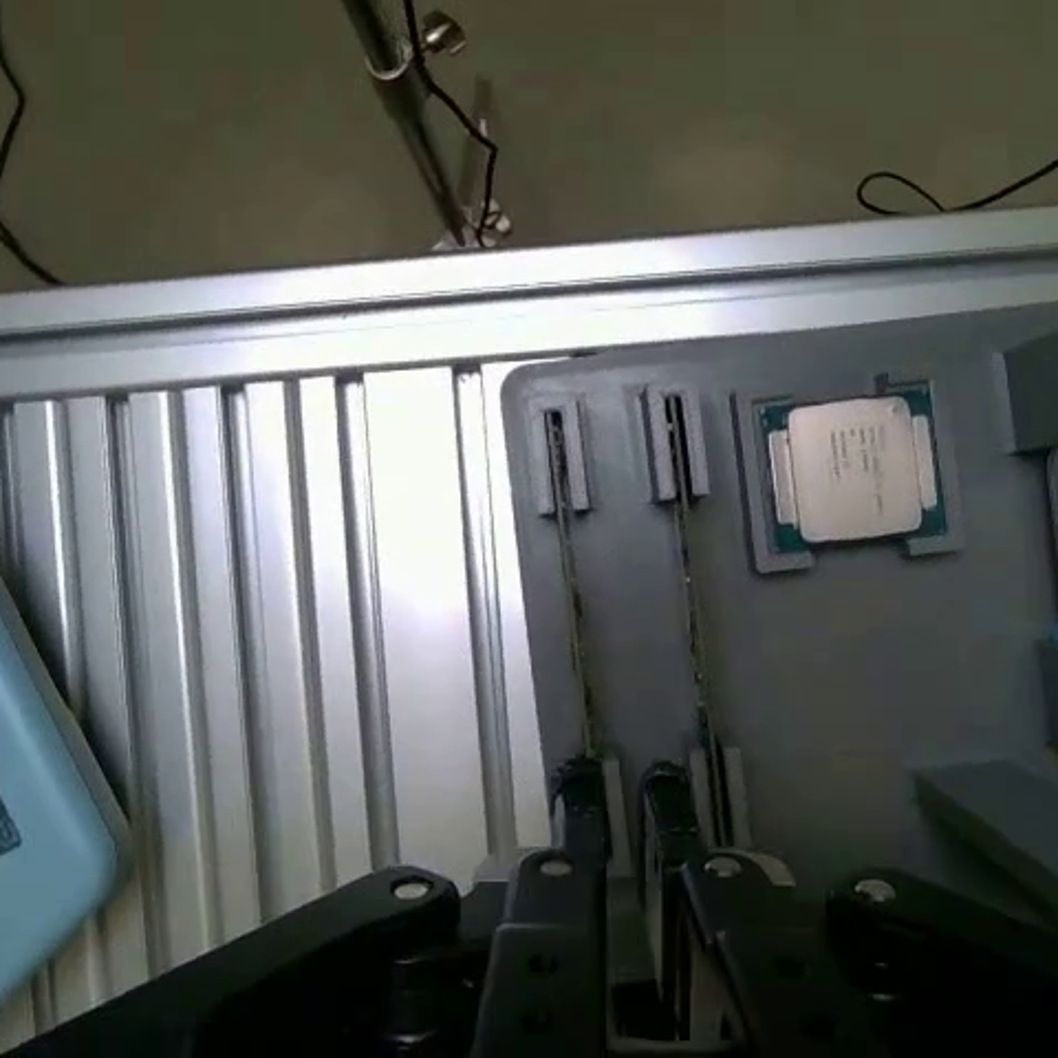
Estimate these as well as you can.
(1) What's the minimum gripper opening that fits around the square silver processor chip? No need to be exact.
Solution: About 4 cm
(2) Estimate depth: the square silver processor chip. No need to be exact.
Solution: About 26 cm
